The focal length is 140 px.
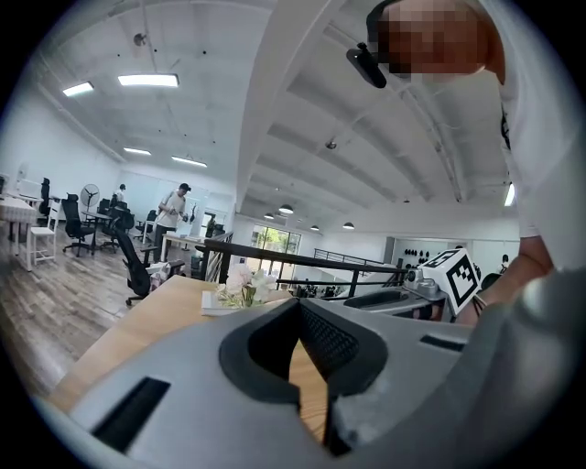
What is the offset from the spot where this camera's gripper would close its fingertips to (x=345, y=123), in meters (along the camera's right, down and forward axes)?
(0.935, -2.096, 1.953)

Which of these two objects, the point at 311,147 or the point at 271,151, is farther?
the point at 271,151

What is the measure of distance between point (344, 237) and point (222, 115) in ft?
21.554

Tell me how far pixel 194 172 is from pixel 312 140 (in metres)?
4.354

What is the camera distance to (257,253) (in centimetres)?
104.8

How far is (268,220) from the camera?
19.038ft

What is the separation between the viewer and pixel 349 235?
6525mm

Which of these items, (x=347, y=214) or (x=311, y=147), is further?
(x=347, y=214)

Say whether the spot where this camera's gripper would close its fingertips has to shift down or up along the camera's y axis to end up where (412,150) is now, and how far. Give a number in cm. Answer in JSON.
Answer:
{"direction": "up", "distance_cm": 196.9}

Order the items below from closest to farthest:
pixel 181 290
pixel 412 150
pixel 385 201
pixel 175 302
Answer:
pixel 175 302 < pixel 181 290 < pixel 412 150 < pixel 385 201

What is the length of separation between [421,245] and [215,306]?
7890mm

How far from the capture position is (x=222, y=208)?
5.095 m

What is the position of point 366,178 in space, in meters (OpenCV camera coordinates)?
(2.408, -1.862, 4.127)

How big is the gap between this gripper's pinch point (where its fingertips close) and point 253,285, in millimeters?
220

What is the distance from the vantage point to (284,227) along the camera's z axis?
232.92 inches

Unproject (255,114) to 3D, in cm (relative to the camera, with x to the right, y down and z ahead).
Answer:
(-34.8, -106.3, 97.4)

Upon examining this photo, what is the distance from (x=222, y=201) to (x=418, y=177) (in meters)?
6.839

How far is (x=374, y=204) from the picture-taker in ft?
19.553

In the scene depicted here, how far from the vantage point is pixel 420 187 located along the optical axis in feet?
11.074

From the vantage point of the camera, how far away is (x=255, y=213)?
5.764 m

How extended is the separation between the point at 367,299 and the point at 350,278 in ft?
22.291

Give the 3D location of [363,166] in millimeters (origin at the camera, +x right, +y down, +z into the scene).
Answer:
(2043, -1993, 3584)

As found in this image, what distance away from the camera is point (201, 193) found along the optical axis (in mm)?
4465

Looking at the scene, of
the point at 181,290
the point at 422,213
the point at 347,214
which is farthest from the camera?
the point at 347,214

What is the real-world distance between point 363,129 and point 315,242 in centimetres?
522.6

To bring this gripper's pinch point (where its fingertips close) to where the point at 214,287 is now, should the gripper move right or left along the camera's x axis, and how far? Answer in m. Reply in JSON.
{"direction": "left", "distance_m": 0.483}

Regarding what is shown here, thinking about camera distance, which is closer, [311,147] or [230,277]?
[230,277]
